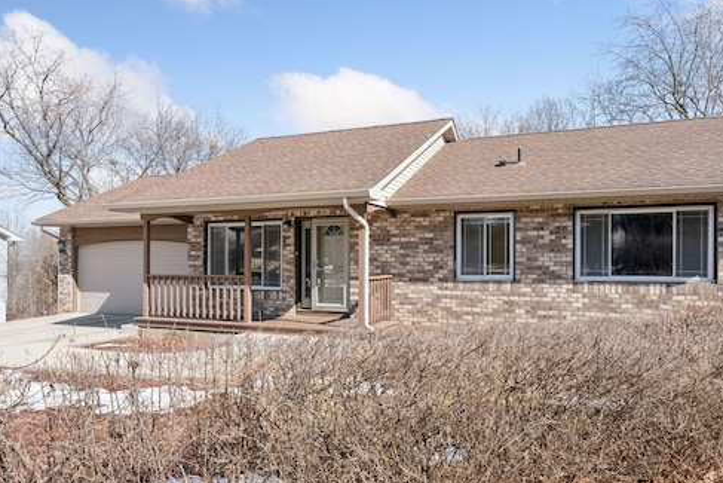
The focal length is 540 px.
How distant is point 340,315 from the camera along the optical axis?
468 inches

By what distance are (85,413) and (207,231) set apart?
10624 mm

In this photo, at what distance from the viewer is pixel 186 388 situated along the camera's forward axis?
3.44 metres

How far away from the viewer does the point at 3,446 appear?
9.93ft

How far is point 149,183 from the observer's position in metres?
15.9

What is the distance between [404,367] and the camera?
3.59 metres

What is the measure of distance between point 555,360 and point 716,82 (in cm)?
2235

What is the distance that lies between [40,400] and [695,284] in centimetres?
994

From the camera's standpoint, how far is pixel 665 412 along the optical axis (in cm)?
365

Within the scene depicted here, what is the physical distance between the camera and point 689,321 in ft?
19.2

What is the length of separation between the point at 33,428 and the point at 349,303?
896cm

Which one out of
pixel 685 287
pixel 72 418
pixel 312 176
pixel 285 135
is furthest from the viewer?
pixel 285 135

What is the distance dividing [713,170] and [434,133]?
20.5ft

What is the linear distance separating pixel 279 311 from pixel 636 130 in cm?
942

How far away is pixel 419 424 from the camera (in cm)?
329

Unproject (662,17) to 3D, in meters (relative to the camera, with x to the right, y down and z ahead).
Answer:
(12.64, -9.39, 22.25)

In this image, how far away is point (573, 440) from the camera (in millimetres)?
3421

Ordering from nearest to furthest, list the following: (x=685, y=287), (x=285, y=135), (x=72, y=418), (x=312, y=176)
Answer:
(x=72, y=418), (x=685, y=287), (x=312, y=176), (x=285, y=135)

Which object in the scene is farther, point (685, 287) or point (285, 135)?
point (285, 135)

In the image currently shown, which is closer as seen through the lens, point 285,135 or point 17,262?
point 285,135

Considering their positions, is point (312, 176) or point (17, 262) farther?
point (17, 262)

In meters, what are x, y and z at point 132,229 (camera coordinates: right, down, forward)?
(-6.54, -0.33, 16.18)

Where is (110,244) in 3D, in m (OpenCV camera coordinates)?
(-7.46, 0.11, 16.84)
